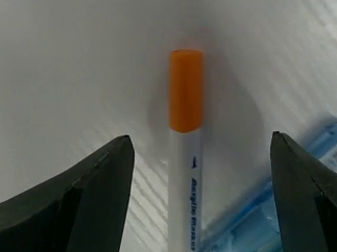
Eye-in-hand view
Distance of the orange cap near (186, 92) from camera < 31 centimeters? Yes
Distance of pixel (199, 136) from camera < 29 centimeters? Yes
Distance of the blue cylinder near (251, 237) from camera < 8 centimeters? No
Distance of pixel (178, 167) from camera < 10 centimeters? No
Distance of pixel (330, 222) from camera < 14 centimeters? Yes
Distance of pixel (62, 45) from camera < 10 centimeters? No
